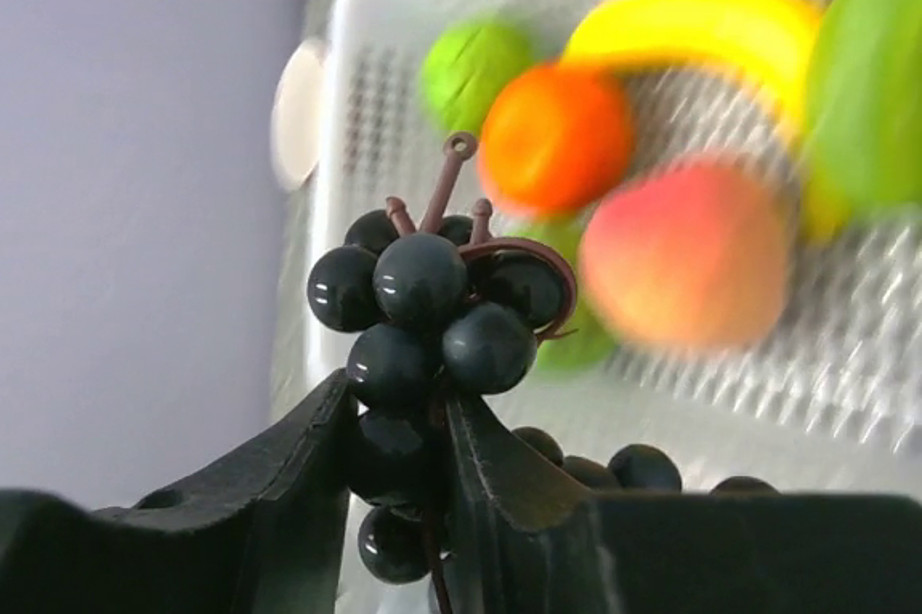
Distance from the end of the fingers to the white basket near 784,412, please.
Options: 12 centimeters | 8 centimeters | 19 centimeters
19 centimeters

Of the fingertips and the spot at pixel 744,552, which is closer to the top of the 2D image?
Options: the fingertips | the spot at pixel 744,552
the fingertips

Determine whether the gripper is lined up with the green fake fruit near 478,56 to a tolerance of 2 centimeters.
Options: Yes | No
No

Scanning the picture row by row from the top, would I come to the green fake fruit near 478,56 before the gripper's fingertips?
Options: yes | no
yes

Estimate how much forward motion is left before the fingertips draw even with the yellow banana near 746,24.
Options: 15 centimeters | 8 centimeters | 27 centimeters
15 centimeters

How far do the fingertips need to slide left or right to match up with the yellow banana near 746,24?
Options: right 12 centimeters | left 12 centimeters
right 12 centimeters

